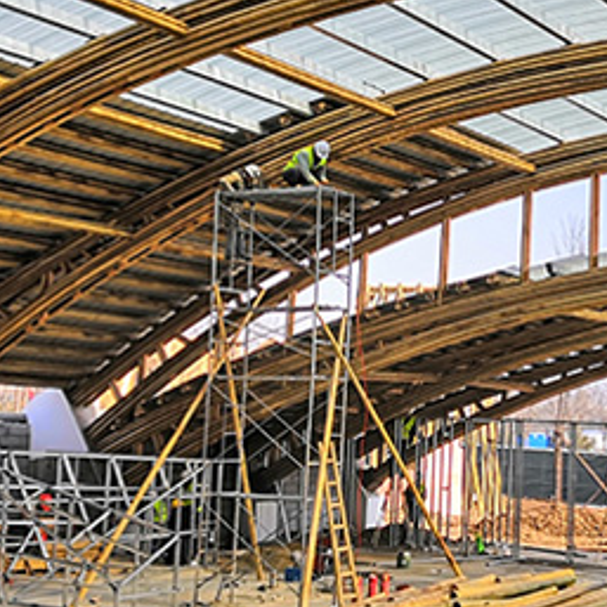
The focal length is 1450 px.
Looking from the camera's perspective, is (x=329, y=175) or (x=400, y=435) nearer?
(x=329, y=175)

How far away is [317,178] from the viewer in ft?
73.1

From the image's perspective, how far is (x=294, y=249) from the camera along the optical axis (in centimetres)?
2933

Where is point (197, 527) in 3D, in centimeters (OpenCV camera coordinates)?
(-164, 345, 2230)

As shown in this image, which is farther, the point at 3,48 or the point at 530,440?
the point at 530,440

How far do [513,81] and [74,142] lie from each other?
733cm

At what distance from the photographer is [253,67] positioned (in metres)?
22.5

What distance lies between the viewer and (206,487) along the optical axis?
2248cm

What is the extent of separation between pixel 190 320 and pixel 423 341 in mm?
5313

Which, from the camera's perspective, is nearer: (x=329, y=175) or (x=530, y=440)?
(x=329, y=175)

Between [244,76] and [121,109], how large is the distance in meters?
2.05

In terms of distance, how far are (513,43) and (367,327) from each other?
11.9 metres

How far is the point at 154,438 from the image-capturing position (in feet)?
113

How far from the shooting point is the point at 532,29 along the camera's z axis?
21.4 metres

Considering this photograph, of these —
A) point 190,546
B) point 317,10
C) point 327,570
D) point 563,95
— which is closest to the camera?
point 317,10

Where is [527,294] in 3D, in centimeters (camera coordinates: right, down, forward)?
(480, -21, 3095)

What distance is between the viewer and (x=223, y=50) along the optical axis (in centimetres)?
1951

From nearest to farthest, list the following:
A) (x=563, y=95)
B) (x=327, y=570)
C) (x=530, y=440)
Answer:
(x=563, y=95) → (x=327, y=570) → (x=530, y=440)

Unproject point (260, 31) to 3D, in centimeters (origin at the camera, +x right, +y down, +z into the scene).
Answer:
(-56, -360, 1907)

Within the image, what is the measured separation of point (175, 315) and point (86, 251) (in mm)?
5529

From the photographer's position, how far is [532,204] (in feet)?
97.6

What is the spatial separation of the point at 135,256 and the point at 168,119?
364 cm

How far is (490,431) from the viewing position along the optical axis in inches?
1621
